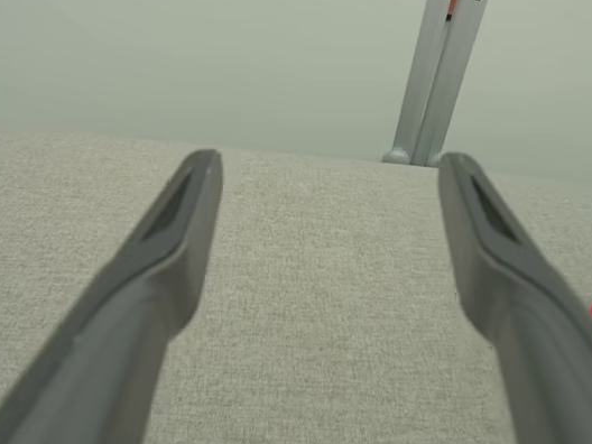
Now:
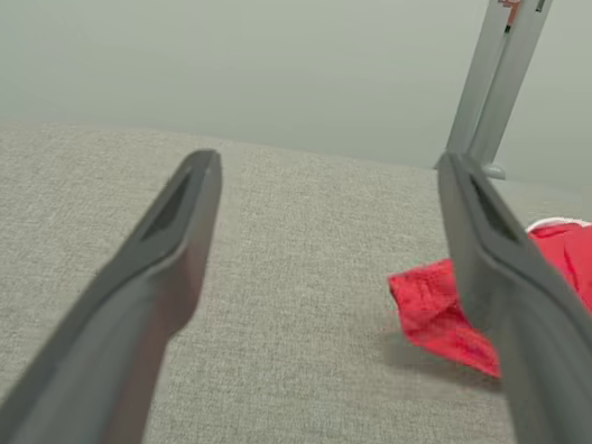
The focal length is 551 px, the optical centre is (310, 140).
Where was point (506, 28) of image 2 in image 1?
[447, 17]
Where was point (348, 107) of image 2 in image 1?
[293, 102]
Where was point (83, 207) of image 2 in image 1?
[1, 219]
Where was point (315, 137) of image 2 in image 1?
[262, 134]
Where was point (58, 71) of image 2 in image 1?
out of view
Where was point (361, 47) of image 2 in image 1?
[303, 42]
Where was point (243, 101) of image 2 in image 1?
[187, 101]
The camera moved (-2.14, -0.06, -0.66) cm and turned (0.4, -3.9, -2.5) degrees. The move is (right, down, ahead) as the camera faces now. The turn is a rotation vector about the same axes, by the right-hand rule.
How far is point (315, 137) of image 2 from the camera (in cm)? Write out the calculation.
In image 1: (262, 134)
Lens distortion: small
Without the rotation = (262, 134) rotated by (-0.4, 3.9, 2.5) degrees = (300, 137)
Shift in x = 300 - 315 = -15 px
Pixels from centre = 300 - 310 = -10 px
Depth = (focal length * move right - pixels from centre * move ahead) / shift = (551 * (-2.14) - (-10) * (-0.66)) / (-15) = (-1179.14 - 6.6) / (-15) = -1185.74 / (-15) = 79.0 cm
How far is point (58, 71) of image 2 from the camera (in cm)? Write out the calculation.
In image 1: out of view, so can't triangulate
Depth: about 74.8 cm
